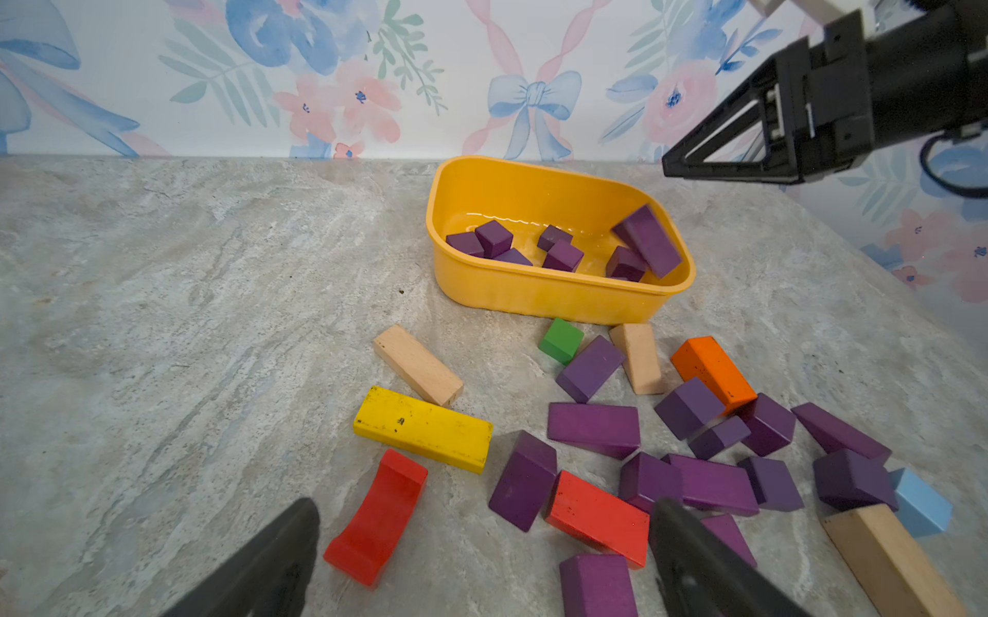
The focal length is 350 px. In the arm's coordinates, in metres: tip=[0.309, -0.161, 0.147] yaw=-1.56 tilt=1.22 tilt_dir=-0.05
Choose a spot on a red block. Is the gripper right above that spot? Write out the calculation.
Red block: at (362, 549)
Where the gripper would land: (448, 583)
Gap right in the image: about -0.048 m
Gap up in the image: about 0.010 m
Image right, in the arm's axes = (cos(yaw), sin(yaw)) = (cos(-1.56), sin(-1.56)) = (0.011, -1.000)
Image up, in the arm's axes = (-sin(yaw), cos(yaw)) = (1.000, 0.011)
Move = gap right * image right + gap up * image up = -0.048 * (0.011, -1.000) + 0.010 * (1.000, 0.011) = (0.009, 0.048) m
New position = tip + move = (0.309, -0.161) + (0.009, 0.048) = (0.318, -0.113) m
Distance to move = sqrt(0.009^2 + 0.048^2) = 0.049 m
Lined up (within 0.02 m)? 0.049 >= 0.02, so no
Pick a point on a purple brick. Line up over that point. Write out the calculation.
Purple brick: at (598, 361)
Where the gripper would land: (448, 583)
Gap right in the image: about 0.114 m
Gap up in the image: about 0.142 m
Image right, in the arm's axes = (cos(yaw), sin(yaw)) = (cos(-1.56), sin(-1.56)) = (0.011, -1.000)
Image up, in the arm's axes = (-sin(yaw), cos(yaw)) = (1.000, 0.011)
Move = gap right * image right + gap up * image up = 0.114 * (0.011, -1.000) + 0.142 * (1.000, 0.011) = (0.143, -0.112) m
New position = tip + move = (0.309, -0.161) + (0.143, -0.112) = (0.452, -0.273) m
Distance to move = sqrt(0.143^2 + (-0.112)^2) = 0.182 m
Lined up before the move (within 0.02 m)? 0.182 >= 0.02, so no
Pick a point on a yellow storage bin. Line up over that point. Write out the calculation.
Yellow storage bin: at (530, 198)
Where the gripper would land: (448, 583)
Gap right in the image: about 0.064 m
Gap up in the image: about 0.329 m
Image right, in the arm's axes = (cos(yaw), sin(yaw)) = (cos(-1.56), sin(-1.56)) = (0.011, -1.000)
Image up, in the arm's axes = (-sin(yaw), cos(yaw)) = (1.000, 0.011)
Move = gap right * image right + gap up * image up = 0.064 * (0.011, -1.000) + 0.329 * (1.000, 0.011) = (0.330, -0.060) m
New position = tip + move = (0.309, -0.161) + (0.330, -0.060) = (0.639, -0.221) m
Distance to move = sqrt(0.330^2 + (-0.060)^2) = 0.335 m
Lined up before the move (within 0.02 m)? 0.335 >= 0.02, so no
